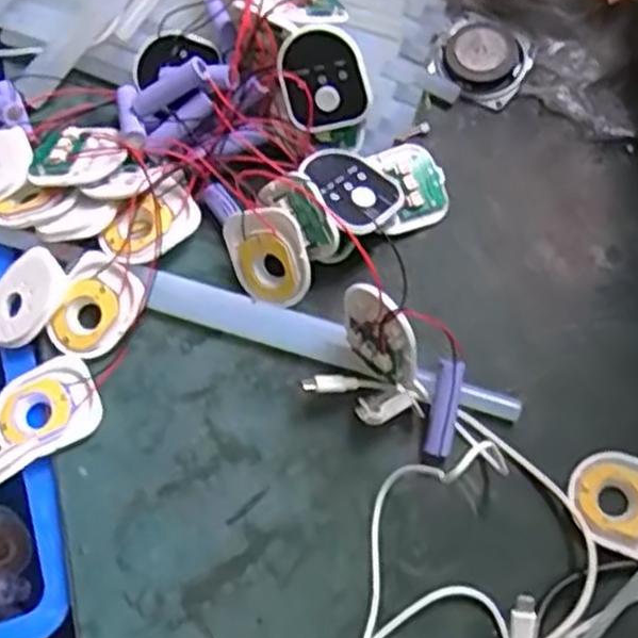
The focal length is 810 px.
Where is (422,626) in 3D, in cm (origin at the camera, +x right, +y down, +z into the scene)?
(5.2, 15.3, 41.0)

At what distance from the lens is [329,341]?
0.455m

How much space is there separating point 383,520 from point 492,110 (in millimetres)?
259

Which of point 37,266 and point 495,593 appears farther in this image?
point 37,266

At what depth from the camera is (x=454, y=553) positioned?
422mm

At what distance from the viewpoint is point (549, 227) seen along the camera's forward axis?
0.474 meters

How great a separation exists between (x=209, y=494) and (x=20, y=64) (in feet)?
1.016

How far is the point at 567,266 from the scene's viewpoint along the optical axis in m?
0.463

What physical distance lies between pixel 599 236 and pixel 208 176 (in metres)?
0.233

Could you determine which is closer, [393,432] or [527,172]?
[393,432]

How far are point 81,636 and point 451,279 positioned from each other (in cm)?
27.4

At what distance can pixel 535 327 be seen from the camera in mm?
457

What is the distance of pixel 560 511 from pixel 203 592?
0.188 m

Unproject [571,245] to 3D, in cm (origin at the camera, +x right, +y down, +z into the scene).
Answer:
(14.6, -4.3, 46.7)

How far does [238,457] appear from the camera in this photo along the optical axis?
0.448 m

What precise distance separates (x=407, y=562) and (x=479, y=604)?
0.040 metres

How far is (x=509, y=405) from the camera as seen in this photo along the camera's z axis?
43.3cm

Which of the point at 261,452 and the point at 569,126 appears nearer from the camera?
the point at 261,452

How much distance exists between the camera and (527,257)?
47.0 centimetres

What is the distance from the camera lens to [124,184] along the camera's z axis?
479 millimetres

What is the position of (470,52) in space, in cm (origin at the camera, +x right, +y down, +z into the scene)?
(9.5, -16.7, 50.1)
